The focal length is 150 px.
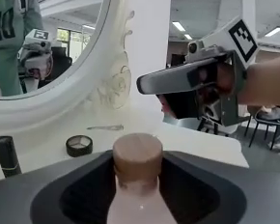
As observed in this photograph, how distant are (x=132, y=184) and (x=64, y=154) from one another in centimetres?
20.0

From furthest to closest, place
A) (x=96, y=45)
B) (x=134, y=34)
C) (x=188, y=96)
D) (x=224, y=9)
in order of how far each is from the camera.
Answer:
(x=224, y=9) > (x=134, y=34) > (x=96, y=45) > (x=188, y=96)

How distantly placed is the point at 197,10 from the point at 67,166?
13.762ft

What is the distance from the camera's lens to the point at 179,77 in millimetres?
181

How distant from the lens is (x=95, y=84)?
0.326m

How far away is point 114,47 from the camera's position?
0.351 m

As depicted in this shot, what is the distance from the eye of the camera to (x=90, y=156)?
0.303 ft

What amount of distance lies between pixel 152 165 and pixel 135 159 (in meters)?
0.011

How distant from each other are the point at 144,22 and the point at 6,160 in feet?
1.817

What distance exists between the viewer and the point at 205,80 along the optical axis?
0.191m

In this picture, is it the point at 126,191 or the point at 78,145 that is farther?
the point at 78,145

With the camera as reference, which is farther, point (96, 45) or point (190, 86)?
point (96, 45)

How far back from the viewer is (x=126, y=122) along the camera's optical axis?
0.411 metres

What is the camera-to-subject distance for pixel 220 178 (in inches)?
2.50

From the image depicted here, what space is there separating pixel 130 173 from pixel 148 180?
0.045 ft

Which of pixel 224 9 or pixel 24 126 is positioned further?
pixel 224 9

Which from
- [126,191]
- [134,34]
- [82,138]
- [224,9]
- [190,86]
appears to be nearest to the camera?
[126,191]

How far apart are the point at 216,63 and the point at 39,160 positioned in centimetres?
32.3

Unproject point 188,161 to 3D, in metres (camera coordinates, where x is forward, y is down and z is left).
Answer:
(0.086, 0.030, -0.029)

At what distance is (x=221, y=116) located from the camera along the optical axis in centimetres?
20.6

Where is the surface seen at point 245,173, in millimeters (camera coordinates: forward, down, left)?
(61, 31, -49)

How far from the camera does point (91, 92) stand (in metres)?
0.324

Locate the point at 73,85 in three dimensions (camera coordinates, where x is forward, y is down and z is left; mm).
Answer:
(273, -50, 133)
